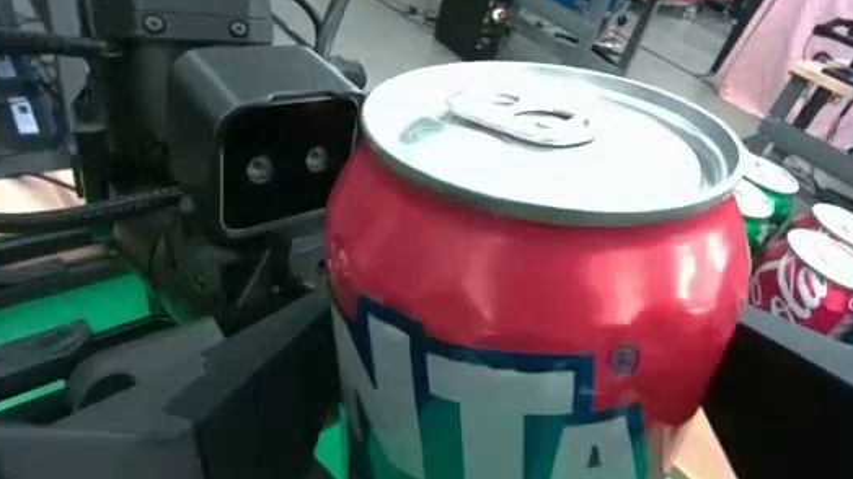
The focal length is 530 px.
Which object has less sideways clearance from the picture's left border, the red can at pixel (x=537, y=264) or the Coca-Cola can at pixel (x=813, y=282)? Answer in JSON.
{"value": "the red can"}
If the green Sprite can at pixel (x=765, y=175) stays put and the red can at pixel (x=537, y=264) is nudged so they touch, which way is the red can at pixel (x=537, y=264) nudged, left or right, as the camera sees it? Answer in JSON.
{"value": "right"}
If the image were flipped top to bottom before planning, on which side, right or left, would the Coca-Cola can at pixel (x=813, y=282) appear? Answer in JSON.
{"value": "right"}
